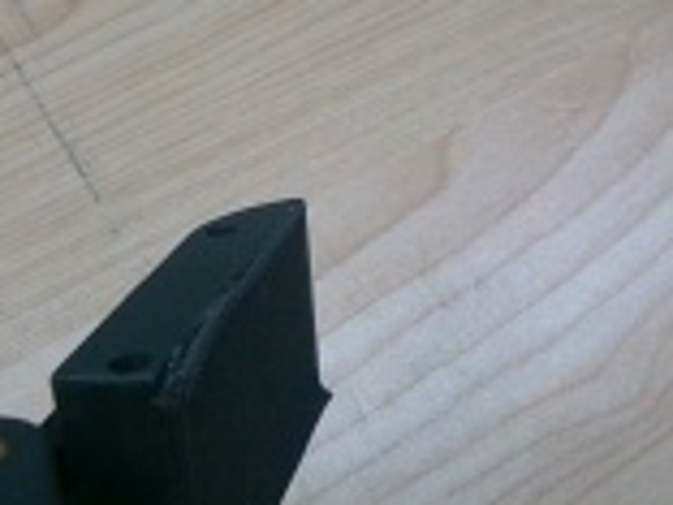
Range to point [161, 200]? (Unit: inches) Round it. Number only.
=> 8
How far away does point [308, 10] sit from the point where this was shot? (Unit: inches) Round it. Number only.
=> 9
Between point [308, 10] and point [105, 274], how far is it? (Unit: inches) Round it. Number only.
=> 3
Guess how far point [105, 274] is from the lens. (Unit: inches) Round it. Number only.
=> 8
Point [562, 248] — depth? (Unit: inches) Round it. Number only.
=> 7
